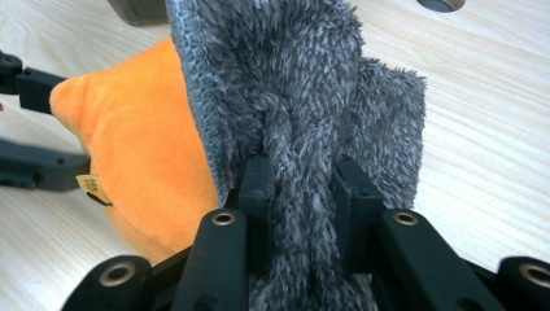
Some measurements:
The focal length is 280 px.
From the look of it, the point at <305, 23> is 9.9 cm from the camera.
In camera coordinates, the point at <442, 210> has a depth of 19.1 cm.
From where the picture was taken, the point at <49, 187> is about 12.2 cm away.
Between the point at <476, 259> and the point at <30, 38>, the greater distance from the camera belongs to the point at <30, 38>.
Comparing how far the point at <498, 228> and the point at <379, 220> are from the camera, the nearer is the point at <379, 220>.
Straight-line distance, the point at <379, 220> to the point at <442, 210>: 14.9 cm.
